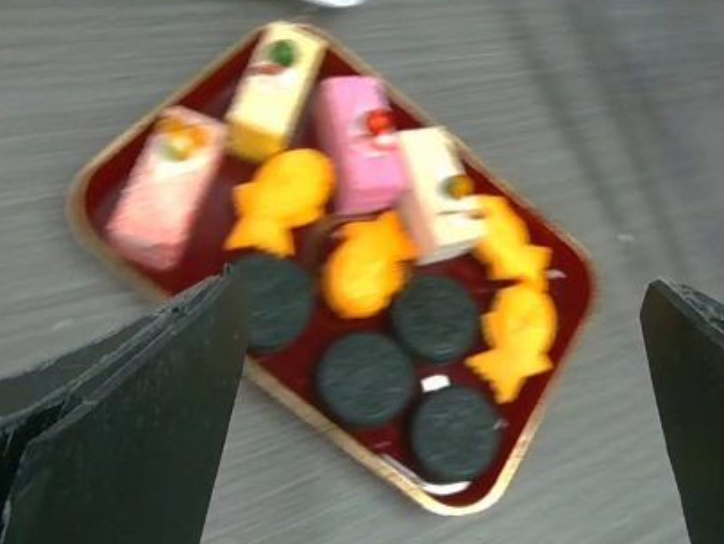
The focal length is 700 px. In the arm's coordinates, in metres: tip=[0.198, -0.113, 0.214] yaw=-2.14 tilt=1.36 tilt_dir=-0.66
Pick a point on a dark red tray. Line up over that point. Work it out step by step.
Dark red tray: pixel (281, 373)
Where the gripper would land: (274, 436)
Gap right in the picture ≈ -0.001 m
Gap up in the picture ≈ 0.026 m
Picture right, in the arm's axes = (cos(yaw), sin(yaw)) = (cos(-2.14), sin(-2.14)) = (-0.539, -0.842)
Picture up, in the arm's axes = (-sin(yaw), cos(yaw)) = (0.842, -0.539)
Move = gap right × picture right + gap up × picture up = -0.001 × (-0.539, -0.842) + 0.026 × (0.842, -0.539) = (0.022, -0.013) m
Target = tip + move = (0.198, -0.113) + (0.022, -0.013) = (0.220, -0.126) m
Distance to move = √(0.022² + (-0.013)²) = 0.026 m
Lined up before moving (within 0.02 m)? 0.026 ≥ 0.02, so no
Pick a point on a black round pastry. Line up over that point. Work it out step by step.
Black round pastry: pixel (365, 374)
Where the gripper would land: (274, 436)
Gap right in the picture ≈ 0.036 m
Gap up in the picture ≈ 0.028 m
Picture right, in the arm's axes = (cos(yaw), sin(yaw)) = (cos(-2.14), sin(-2.14)) = (-0.539, -0.842)
Picture up, in the arm's axes = (-sin(yaw), cos(yaw)) = (0.842, -0.539)
Move = gap right × picture right + gap up × picture up = 0.036 × (-0.539, -0.842) + 0.028 × (0.842, -0.539) = (0.004, -0.045) m
Target = tip + move = (0.198, -0.113) + (0.004, -0.045) = (0.202, -0.158) m
Distance to move = √(0.004² + (-0.045)²) = 0.045 m
Lined up before moving (within 0.02 m)? 0.045 ≥ 0.02, so no
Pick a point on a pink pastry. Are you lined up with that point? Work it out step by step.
Pink pastry: pixel (353, 119)
Where the gripper would land: (274, 436)
Gap right in the picture ≈ 0.014 m
Gap up in the picture ≈ 0.148 m
Picture right, in the arm's axes = (cos(yaw), sin(yaw)) = (cos(-2.14), sin(-2.14)) = (-0.539, -0.842)
Picture up, in the arm's axes = (-sin(yaw), cos(yaw)) = (0.842, -0.539)
Move = gap right × picture right + gap up × picture up = 0.014 × (-0.539, -0.842) + 0.148 × (0.842, -0.539) = (0.117, -0.092) m
Target = tip + move = (0.198, -0.113) + (0.117, -0.092) = (0.315, -0.205) m
Distance to move = √(0.117² + (-0.092)²) = 0.149 m
Lined up (within 0.02 m)? 0.149 ≥ 0.02, so no
